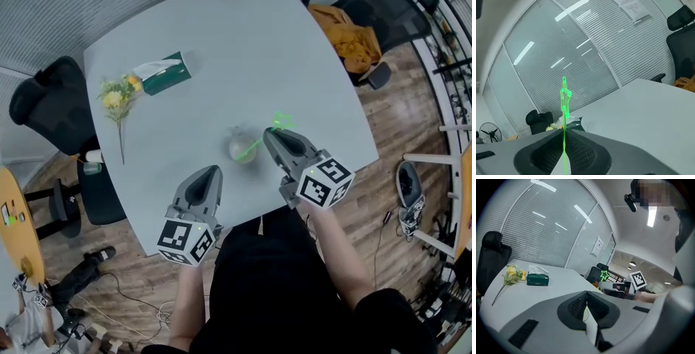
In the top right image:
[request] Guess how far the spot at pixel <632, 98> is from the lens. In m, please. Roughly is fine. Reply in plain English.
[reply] In this image, the depth of the spot at pixel <632, 98> is roughly 0.52 metres.
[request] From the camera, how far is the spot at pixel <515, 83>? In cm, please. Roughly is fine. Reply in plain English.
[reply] The z-distance from the camera to the spot at pixel <515, 83> is 91 centimetres.
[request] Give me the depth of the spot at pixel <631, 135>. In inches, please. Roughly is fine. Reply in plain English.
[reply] The spot at pixel <631, 135> is at a depth of 11 inches.
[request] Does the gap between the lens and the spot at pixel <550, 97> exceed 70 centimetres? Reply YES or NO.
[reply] YES
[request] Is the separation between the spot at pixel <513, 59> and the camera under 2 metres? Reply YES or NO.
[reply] YES
